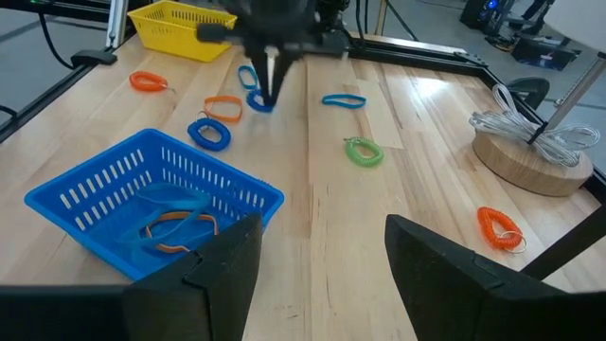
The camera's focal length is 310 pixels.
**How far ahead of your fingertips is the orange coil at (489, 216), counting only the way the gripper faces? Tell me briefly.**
Looks like 20.6 cm.

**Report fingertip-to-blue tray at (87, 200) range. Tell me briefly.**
Looks like 23.6 cm.

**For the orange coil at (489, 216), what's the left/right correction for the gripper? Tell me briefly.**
Should be 19.9 cm right.

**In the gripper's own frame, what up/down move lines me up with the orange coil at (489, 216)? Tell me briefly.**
Move 11.1 cm down.

